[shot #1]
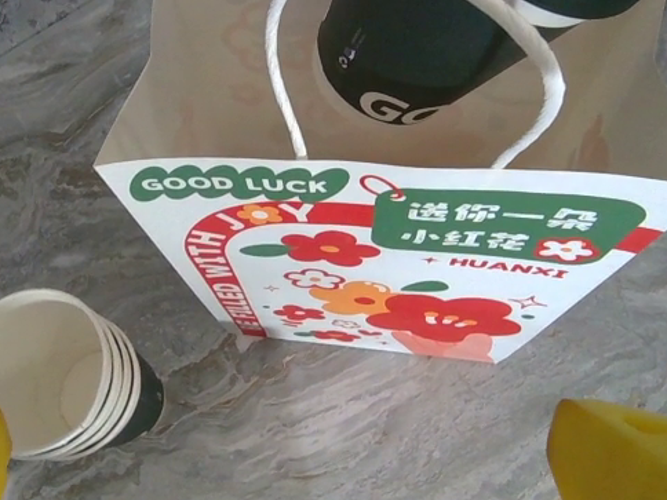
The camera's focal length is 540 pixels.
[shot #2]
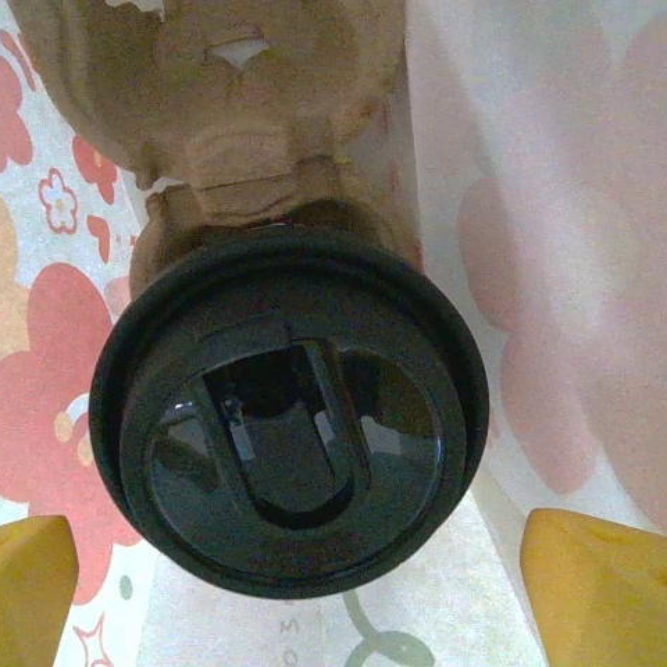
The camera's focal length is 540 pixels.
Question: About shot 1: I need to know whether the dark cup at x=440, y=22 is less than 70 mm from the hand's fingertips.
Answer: no

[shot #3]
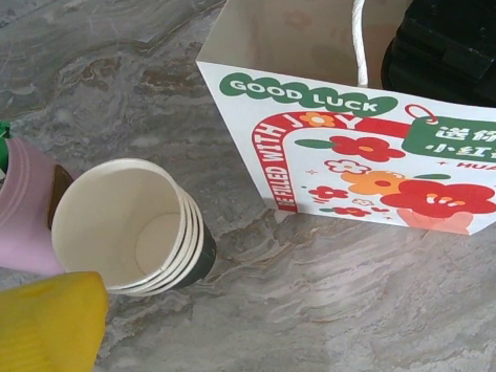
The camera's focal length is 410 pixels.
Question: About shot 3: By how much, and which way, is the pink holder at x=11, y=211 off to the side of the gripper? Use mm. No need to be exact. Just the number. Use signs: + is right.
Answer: -216

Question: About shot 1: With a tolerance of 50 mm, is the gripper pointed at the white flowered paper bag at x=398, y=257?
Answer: no

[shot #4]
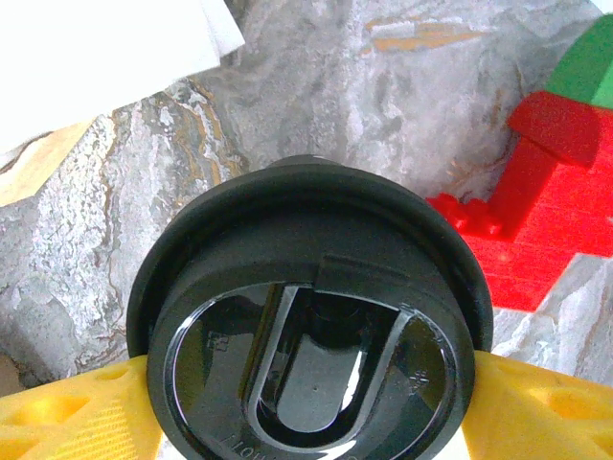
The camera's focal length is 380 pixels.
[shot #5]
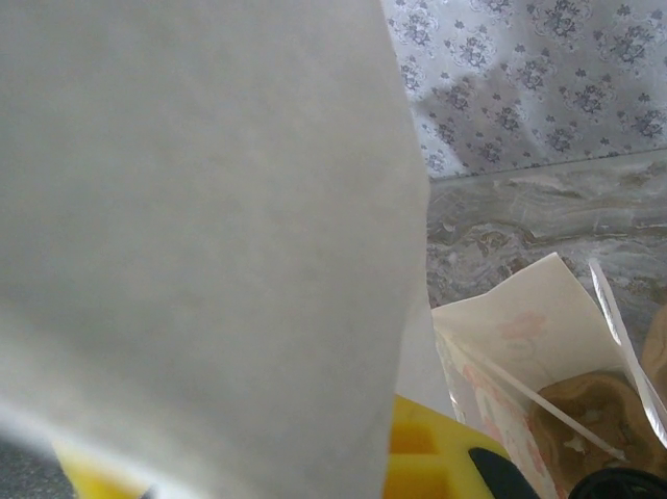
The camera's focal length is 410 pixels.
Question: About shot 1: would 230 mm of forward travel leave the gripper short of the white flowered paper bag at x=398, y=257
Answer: no

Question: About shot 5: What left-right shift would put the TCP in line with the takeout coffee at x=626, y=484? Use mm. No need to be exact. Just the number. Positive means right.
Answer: 206

